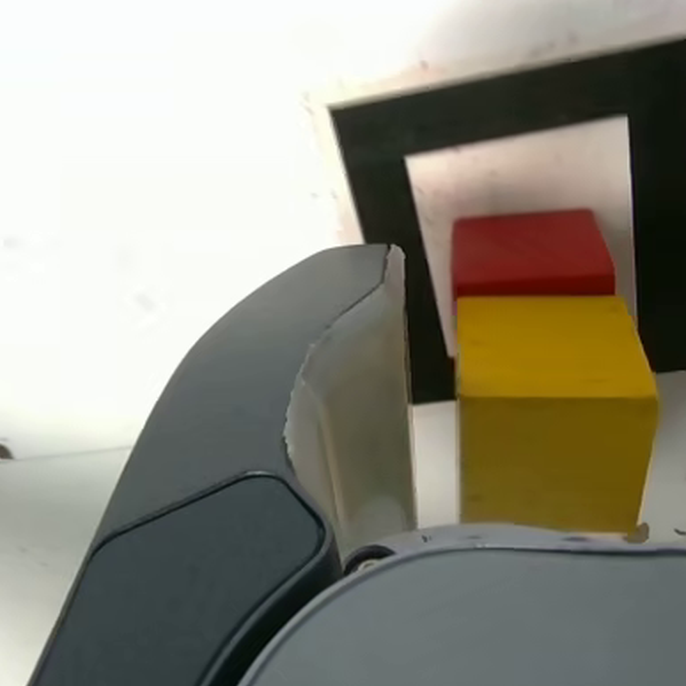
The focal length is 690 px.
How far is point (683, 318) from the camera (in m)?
0.217
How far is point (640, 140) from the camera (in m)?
0.189
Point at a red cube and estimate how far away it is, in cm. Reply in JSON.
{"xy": [536, 252], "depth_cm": 18.1}
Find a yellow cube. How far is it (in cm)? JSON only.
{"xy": [555, 387], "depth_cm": 14.1}
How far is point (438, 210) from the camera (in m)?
0.204
